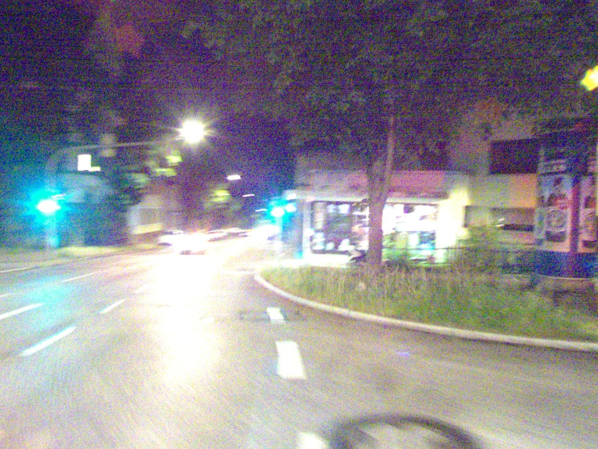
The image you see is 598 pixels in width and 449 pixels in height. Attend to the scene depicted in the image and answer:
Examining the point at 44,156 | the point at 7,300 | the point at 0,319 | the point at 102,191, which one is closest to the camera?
the point at 0,319

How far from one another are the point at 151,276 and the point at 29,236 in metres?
18.1

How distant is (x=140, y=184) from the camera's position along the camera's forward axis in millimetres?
30265

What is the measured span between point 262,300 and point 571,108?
7587 millimetres

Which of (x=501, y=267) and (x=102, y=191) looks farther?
(x=102, y=191)

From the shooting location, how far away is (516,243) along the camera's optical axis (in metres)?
17.8

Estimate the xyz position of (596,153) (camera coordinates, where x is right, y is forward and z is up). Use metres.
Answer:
(7.19, 11.61, 1.66)

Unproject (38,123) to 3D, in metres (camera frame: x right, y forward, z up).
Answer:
(-14.73, 26.04, 5.55)

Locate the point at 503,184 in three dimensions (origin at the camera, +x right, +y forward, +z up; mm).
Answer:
(7921, 18513, 1509)

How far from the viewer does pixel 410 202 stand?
18.9 metres

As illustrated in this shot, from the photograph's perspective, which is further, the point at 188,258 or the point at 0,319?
the point at 188,258

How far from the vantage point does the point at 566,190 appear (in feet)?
38.2

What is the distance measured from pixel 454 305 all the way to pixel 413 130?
5062 millimetres

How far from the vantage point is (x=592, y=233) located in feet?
38.1

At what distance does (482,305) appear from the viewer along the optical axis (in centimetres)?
699

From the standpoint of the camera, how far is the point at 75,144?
26.0 meters

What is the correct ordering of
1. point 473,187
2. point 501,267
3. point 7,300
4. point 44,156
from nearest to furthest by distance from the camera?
point 7,300, point 501,267, point 473,187, point 44,156

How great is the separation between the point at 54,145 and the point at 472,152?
994 inches

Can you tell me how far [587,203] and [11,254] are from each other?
25151 millimetres

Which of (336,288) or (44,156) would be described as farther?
(44,156)

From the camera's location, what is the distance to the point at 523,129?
1799cm

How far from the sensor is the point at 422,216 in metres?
22.9

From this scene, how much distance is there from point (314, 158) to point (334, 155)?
4.47 ft
